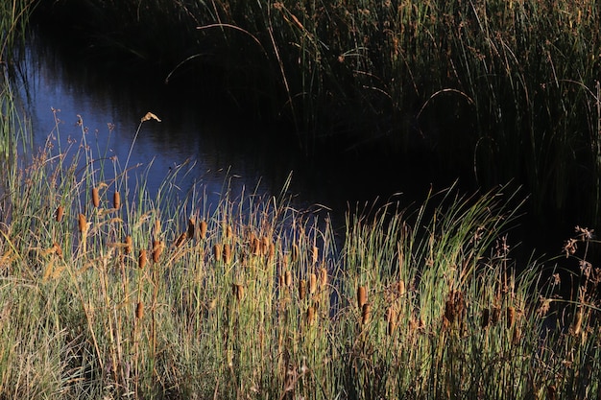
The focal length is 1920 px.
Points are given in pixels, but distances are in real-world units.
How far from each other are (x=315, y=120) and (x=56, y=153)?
2.08 meters

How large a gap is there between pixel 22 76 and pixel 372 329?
1052 cm

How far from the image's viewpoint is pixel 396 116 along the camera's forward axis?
11508 millimetres

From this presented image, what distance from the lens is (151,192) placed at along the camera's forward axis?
10.2 metres

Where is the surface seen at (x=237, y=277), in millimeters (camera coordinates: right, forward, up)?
(-193, 5887, -239)

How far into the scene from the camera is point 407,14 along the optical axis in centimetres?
1133

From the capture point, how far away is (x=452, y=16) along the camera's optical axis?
34.5 ft

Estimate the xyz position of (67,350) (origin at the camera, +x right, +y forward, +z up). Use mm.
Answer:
(-658, 5418, -426)

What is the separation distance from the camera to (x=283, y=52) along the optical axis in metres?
12.9

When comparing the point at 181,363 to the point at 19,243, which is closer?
the point at 181,363

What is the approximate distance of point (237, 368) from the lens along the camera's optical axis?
5195 millimetres

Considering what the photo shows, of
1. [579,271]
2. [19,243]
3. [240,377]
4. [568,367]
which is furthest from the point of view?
[579,271]

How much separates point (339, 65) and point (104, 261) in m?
7.82

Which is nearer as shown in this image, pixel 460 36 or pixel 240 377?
pixel 240 377

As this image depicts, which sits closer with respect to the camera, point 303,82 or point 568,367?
point 568,367

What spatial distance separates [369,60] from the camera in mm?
11695

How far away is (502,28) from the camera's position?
10.6 metres

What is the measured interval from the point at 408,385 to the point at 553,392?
3.70ft

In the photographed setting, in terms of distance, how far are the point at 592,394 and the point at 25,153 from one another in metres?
4.63

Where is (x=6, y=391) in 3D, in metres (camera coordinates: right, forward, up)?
(-0.77, 5.01, -0.50)

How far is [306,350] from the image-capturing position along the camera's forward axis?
5.08 m

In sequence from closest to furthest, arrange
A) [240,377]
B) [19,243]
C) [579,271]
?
[240,377], [19,243], [579,271]

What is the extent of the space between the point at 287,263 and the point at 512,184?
4.66 meters
